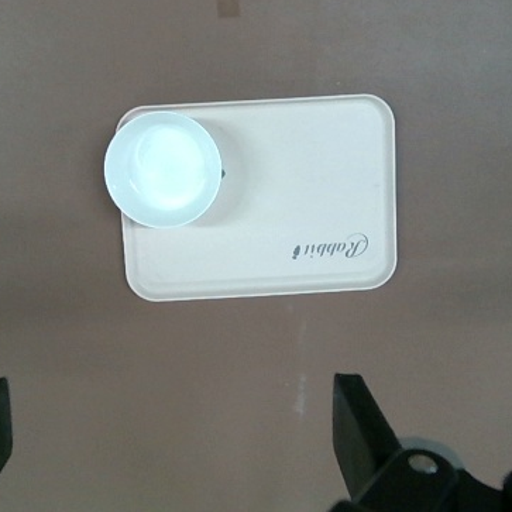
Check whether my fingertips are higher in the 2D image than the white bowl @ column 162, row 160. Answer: no
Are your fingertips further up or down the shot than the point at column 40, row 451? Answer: up
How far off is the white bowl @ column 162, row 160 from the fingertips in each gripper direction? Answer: 40 mm to the left, 46 mm up, 434 mm forward
